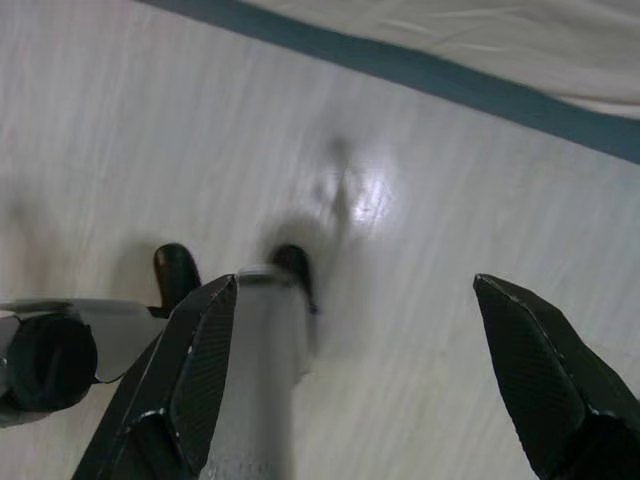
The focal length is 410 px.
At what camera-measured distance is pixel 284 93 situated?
0.611m

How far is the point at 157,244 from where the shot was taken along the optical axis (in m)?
0.637

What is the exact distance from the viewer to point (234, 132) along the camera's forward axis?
0.614 metres

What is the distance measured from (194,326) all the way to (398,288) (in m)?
0.572

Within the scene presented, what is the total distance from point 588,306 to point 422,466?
0.376 meters

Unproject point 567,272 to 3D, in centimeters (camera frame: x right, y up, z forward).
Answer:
(37.1, -5.7, 60.7)

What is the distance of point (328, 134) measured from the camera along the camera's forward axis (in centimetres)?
61.5

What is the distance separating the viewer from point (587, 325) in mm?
611

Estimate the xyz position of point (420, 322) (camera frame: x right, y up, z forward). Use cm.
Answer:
(15.6, -13.8, 63.5)

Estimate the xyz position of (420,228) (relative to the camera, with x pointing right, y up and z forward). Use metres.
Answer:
(0.153, 0.009, 0.625)

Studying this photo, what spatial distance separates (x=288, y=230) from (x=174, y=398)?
0.565 metres

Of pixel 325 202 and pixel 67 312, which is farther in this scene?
pixel 325 202

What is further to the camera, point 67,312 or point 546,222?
point 546,222

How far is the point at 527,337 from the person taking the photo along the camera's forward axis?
0.084m

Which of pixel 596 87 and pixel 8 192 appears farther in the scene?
pixel 8 192

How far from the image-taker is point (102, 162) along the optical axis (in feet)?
2.034

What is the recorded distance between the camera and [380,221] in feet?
2.054

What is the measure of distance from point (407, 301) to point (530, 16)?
429 mm

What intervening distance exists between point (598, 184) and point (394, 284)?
336 mm

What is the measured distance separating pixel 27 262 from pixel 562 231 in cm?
82.7

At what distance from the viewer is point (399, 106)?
0.611m
